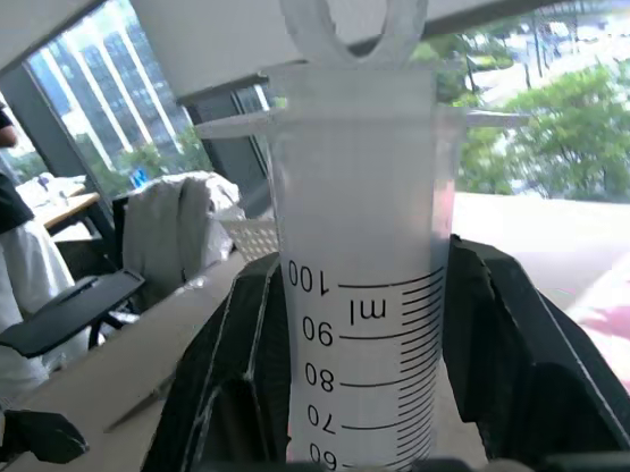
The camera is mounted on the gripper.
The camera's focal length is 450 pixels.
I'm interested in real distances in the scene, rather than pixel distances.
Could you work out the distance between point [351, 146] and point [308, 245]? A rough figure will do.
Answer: 2cm
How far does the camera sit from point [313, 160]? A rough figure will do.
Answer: 7cm
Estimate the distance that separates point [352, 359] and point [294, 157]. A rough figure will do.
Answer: 4cm
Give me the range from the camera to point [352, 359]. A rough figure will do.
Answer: 8cm
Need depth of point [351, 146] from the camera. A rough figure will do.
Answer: 7cm
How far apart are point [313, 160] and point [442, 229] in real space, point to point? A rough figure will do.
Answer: 3cm
